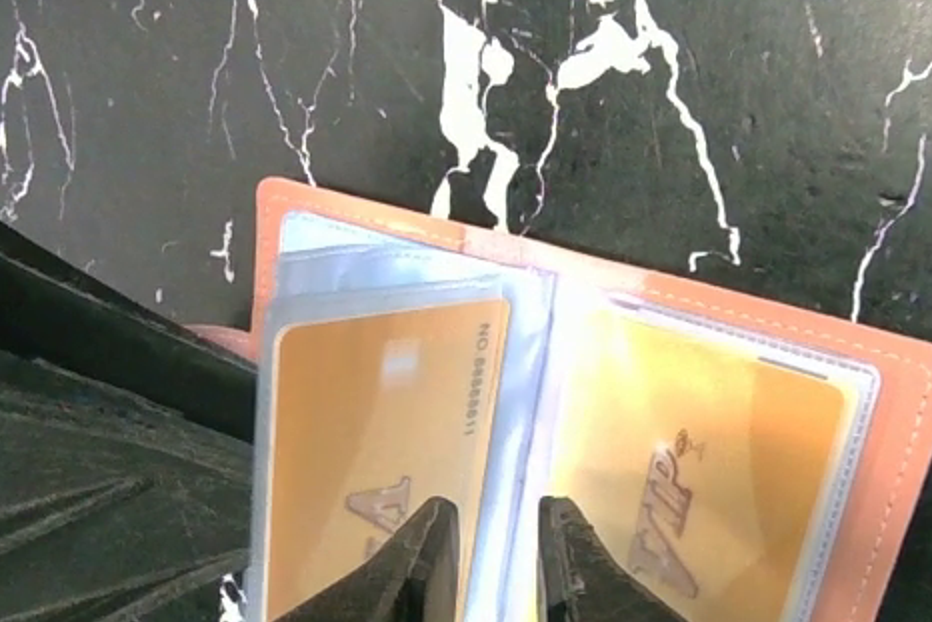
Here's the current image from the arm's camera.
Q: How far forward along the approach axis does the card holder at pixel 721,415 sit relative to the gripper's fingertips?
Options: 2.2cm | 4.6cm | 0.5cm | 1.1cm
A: 2.2cm
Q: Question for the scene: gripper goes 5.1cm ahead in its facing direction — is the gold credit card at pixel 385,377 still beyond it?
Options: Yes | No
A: No
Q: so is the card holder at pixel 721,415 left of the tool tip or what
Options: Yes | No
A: No
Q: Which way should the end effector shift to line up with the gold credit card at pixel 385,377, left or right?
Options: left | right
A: left
